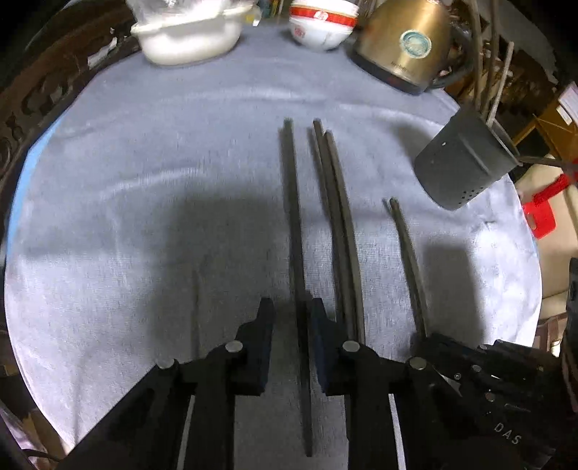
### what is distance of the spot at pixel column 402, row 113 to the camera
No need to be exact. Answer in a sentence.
As far as I can tell, the spot at pixel column 402, row 113 is 25 cm from the camera.

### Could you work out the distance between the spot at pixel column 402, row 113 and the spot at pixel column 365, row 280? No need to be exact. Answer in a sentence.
The straight-line distance between the spot at pixel column 402, row 113 and the spot at pixel column 365, row 280 is 27 cm.

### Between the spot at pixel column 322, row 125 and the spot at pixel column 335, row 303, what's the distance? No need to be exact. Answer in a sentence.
The 3D distance between the spot at pixel column 322, row 125 and the spot at pixel column 335, row 303 comes to 18 cm.

